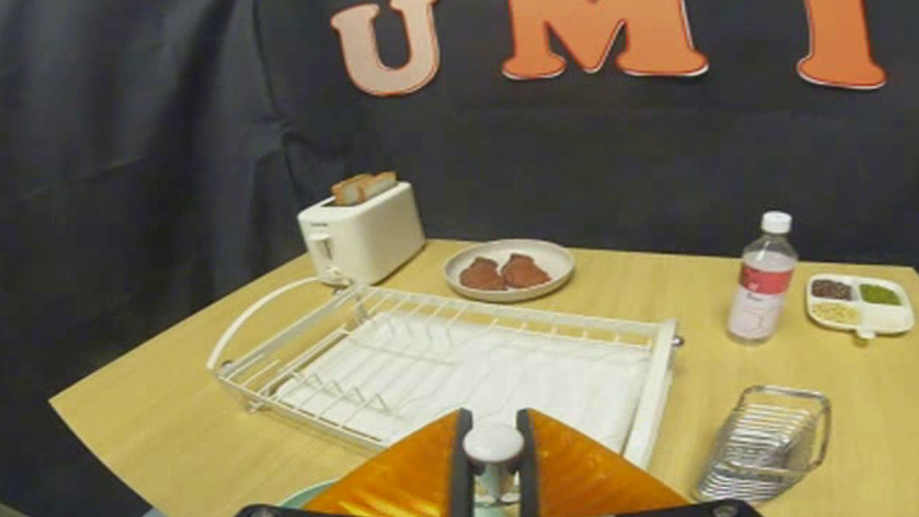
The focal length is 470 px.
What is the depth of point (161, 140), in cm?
90.0
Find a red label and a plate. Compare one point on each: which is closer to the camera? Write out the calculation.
Red label: pixel (758, 280), depth ~ 43.5 cm
Plate: pixel (554, 259), depth ~ 74.2 cm
Compare the depths: 43.5 < 74.2
Closer: red label
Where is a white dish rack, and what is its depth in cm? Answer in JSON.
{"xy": [394, 355], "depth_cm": 54.9}
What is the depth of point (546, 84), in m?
0.801
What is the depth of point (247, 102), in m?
1.031
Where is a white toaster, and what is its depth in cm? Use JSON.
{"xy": [362, 237], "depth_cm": 70.7}
